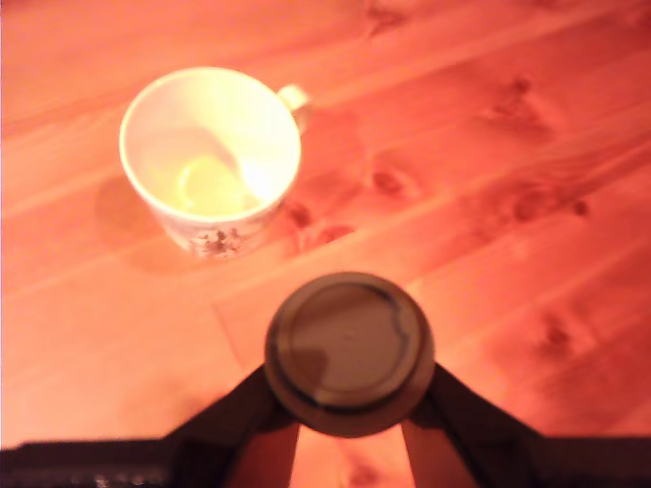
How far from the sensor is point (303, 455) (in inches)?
10.13

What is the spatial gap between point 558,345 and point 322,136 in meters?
0.213

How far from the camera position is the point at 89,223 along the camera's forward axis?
0.273 metres

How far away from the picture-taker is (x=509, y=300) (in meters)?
0.311

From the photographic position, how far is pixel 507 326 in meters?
0.305

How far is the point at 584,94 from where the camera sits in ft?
1.255

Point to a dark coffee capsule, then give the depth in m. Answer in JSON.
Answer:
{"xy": [350, 350], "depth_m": 0.096}

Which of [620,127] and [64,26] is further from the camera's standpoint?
[620,127]

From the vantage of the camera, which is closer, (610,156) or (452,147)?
(452,147)

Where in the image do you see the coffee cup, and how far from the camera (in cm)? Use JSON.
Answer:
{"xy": [211, 153], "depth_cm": 28.8}

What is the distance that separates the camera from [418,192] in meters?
0.324

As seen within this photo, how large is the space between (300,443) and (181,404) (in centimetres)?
7.0

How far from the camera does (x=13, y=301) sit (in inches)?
9.96

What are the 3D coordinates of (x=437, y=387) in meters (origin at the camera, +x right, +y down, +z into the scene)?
(0.022, 0.029, 0.094)

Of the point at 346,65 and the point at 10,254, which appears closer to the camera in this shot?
the point at 10,254

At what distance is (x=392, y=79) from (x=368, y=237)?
0.131m

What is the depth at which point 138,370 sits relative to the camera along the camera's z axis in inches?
10.02

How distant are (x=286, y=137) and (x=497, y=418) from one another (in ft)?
0.595

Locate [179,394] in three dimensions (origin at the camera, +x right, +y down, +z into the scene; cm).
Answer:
(-8.2, 8.1, 25.5)
